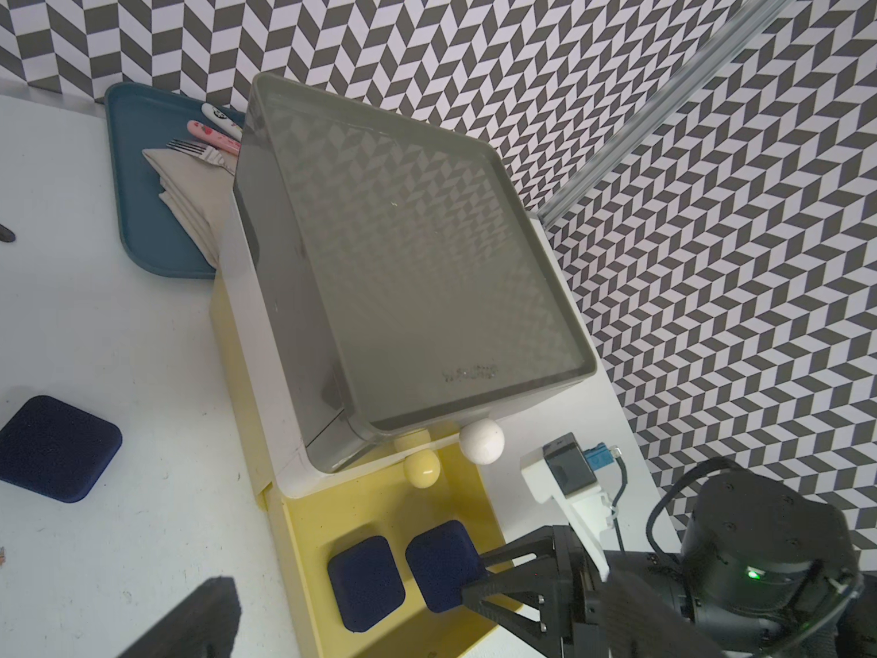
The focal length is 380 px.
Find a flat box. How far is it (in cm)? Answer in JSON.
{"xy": [365, 581], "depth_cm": 33.5}
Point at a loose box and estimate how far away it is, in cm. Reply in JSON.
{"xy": [49, 448], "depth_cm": 26.2}
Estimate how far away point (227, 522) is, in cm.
31.5
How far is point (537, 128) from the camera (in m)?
0.65
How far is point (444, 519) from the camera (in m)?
0.42
